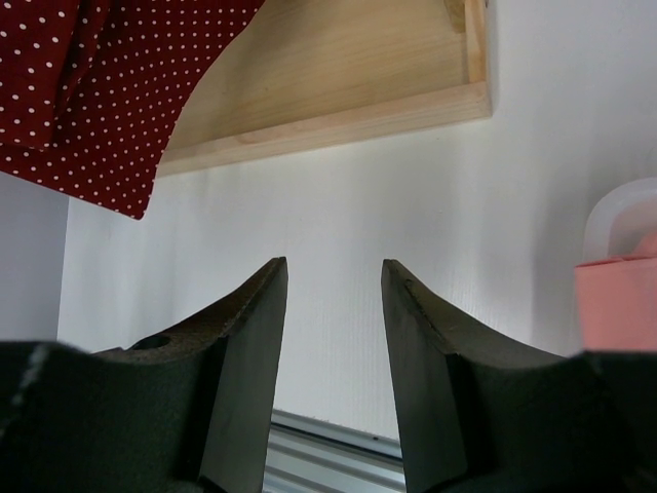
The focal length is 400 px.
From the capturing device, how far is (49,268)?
72.9 centimetres

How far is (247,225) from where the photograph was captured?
1.786 ft

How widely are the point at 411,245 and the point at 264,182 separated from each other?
215 mm

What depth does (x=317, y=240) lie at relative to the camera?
491mm

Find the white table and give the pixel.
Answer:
(339, 185)

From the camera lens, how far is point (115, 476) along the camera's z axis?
0.156ft

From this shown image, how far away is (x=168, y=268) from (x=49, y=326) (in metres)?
0.324

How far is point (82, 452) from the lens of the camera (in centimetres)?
4.2

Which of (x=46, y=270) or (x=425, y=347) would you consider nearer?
(x=425, y=347)

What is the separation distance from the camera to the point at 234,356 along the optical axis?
0.087 metres

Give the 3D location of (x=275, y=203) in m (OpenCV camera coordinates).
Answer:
(-0.078, -0.040, 0.525)

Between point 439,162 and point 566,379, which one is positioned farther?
point 439,162

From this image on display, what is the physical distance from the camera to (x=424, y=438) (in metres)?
0.090

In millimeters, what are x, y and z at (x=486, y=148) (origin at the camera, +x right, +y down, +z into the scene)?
(149, -86, 408)

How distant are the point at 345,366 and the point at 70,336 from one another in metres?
0.518

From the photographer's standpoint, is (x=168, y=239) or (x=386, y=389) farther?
(x=168, y=239)

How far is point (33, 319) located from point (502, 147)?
0.797 metres

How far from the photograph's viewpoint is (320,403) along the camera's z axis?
1.517ft
